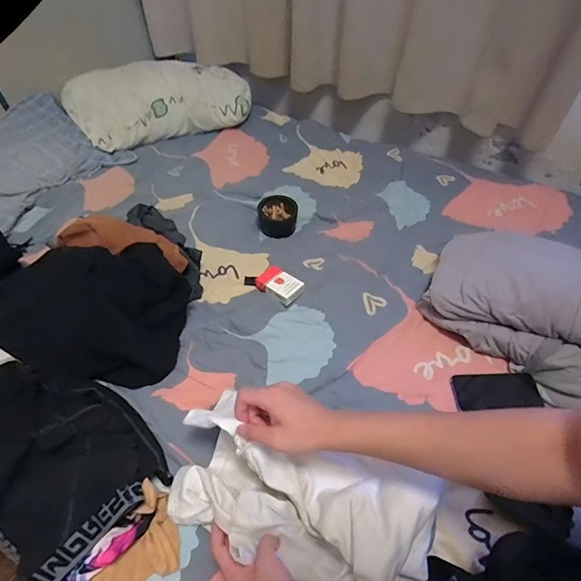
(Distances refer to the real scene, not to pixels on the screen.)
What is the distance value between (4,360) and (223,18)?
48.77 inches

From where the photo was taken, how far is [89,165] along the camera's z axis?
3.616 ft

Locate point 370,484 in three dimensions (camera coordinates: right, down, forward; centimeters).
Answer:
(10.6, 25.9, 49.5)

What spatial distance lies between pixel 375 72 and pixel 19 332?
1098 mm

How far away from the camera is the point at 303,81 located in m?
1.25

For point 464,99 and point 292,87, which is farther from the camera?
point 292,87

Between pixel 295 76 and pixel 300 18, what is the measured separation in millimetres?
171

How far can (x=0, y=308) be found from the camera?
64.1 cm

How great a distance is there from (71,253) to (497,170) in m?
1.26

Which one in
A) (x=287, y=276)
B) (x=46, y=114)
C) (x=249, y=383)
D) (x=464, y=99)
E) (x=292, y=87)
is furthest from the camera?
(x=292, y=87)

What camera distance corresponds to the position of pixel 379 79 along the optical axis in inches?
43.11

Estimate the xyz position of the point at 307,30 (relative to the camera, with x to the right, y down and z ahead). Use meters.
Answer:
(0.052, -0.792, 1.130)

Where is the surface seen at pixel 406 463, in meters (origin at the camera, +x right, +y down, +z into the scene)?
(0.133, 0.198, 0.424)

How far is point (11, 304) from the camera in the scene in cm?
63.6

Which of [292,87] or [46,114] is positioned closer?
[46,114]

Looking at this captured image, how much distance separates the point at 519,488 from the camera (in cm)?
36.1

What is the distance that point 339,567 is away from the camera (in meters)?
0.46

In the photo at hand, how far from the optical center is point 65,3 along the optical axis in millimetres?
1363

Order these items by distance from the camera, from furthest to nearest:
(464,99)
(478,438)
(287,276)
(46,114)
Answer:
1. (46,114)
2. (464,99)
3. (287,276)
4. (478,438)

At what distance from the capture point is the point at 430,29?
824mm

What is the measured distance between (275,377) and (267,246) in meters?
0.37

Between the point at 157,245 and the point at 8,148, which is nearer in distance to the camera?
the point at 157,245

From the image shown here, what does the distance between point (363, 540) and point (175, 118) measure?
121.7 centimetres
